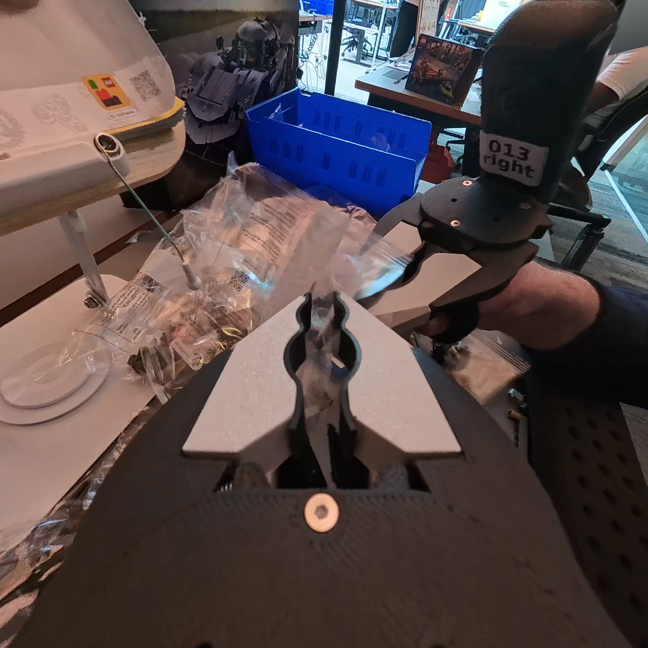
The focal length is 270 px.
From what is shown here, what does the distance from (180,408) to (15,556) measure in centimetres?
19.4

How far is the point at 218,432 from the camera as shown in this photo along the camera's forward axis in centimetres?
6.7

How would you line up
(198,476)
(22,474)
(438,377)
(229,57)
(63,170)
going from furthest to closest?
(229,57)
(22,474)
(63,170)
(438,377)
(198,476)

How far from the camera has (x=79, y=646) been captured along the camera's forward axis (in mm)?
36

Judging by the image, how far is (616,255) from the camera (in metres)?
1.994

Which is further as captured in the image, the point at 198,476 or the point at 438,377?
the point at 438,377

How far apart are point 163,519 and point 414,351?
7.9 centimetres

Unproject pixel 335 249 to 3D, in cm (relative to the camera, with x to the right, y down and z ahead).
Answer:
(0.7, -4.4, 16.1)

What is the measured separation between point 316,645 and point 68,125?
0.224 meters

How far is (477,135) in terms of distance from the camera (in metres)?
1.385

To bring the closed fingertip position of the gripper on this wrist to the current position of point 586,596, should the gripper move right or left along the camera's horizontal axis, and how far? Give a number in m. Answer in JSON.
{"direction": "right", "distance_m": 0.041}

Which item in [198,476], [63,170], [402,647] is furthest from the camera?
[63,170]

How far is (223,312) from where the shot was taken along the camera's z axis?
0.876ft

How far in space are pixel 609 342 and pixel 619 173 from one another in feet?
14.962

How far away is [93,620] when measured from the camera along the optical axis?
38 millimetres

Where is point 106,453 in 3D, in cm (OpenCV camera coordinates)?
(-16.9, 10.0, 21.2)

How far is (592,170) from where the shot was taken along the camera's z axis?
1639mm

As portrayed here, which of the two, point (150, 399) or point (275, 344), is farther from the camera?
point (150, 399)

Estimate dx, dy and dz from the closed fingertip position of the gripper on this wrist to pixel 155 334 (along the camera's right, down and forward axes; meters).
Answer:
(-0.161, 0.025, 0.108)

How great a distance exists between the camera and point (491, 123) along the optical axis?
0.486ft

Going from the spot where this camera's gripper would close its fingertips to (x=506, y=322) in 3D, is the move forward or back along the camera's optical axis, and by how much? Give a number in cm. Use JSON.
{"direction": "forward", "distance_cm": 8.0}

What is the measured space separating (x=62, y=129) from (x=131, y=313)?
0.159 meters

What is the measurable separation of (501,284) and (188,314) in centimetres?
26.0

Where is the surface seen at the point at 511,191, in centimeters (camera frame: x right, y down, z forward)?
(12.0, -8.5, 17.5)

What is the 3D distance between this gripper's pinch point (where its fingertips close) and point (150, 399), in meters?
0.191

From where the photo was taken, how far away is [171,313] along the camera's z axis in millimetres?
275

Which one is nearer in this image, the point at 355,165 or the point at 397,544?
the point at 397,544
